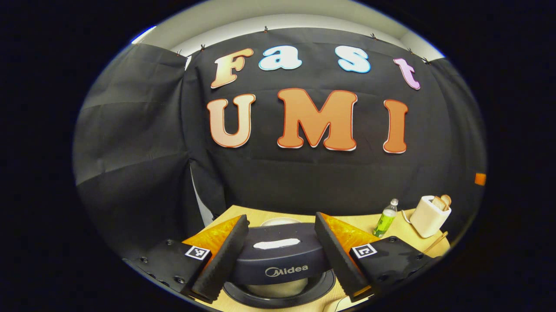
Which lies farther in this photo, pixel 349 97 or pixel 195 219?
pixel 195 219

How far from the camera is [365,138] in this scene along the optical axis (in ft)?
1.643

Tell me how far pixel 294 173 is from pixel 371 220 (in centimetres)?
48.4

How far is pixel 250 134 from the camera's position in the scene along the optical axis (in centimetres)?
65.5

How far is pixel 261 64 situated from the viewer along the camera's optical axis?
55.4 cm

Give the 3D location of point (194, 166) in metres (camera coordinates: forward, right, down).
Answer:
(0.851, -0.603, 0.061)

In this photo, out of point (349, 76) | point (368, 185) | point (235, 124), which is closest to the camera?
point (349, 76)

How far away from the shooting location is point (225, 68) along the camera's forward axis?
608 millimetres

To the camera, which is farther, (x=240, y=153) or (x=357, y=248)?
(x=240, y=153)

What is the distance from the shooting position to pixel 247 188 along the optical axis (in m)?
0.749

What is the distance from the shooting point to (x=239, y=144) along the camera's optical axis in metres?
0.688

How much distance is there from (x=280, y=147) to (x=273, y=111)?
19.2cm

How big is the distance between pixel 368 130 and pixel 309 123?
10.19 inches

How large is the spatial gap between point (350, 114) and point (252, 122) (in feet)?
1.469

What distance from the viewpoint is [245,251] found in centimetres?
10.4

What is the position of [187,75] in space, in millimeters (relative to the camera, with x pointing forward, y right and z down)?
(670, -671, -694)

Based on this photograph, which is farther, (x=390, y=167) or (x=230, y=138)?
(x=230, y=138)

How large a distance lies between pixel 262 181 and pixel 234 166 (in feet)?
0.617

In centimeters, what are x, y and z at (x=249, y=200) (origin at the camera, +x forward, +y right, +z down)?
(77.3, -17.5, 28.1)

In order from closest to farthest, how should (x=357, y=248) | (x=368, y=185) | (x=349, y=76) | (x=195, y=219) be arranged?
(x=357, y=248) → (x=349, y=76) → (x=368, y=185) → (x=195, y=219)

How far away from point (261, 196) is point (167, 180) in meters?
0.601

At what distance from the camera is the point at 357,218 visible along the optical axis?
1.820 feet

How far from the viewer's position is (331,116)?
518 millimetres
